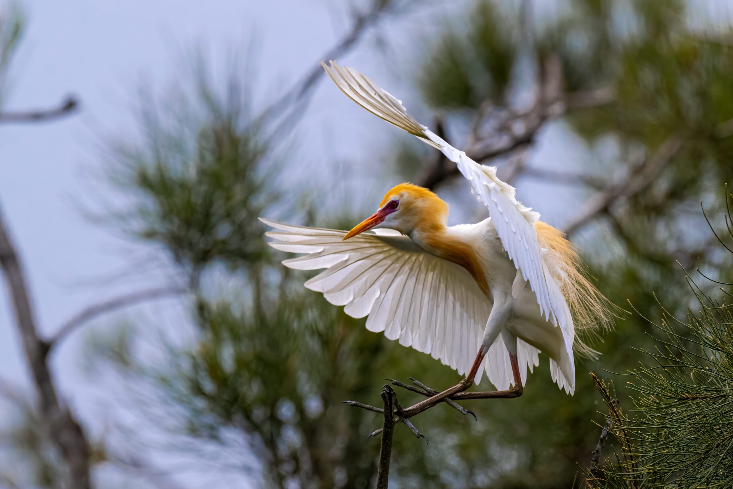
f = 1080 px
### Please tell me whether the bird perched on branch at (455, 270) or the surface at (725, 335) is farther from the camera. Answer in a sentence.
Depth comparison of the bird perched on branch at (455, 270) and the surface at (725, 335): the farther is the bird perched on branch at (455, 270).

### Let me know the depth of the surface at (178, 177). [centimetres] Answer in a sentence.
The camera is separated from the surface at (178, 177) by 204.5cm.

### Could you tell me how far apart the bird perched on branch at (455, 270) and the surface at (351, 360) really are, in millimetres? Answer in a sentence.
The distance of the bird perched on branch at (455, 270) from the surface at (351, 360) is about 667mm.

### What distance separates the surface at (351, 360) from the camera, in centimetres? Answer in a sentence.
The range from the camera to the surface at (351, 360) is 201.2cm.

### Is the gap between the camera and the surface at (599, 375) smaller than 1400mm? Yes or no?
no

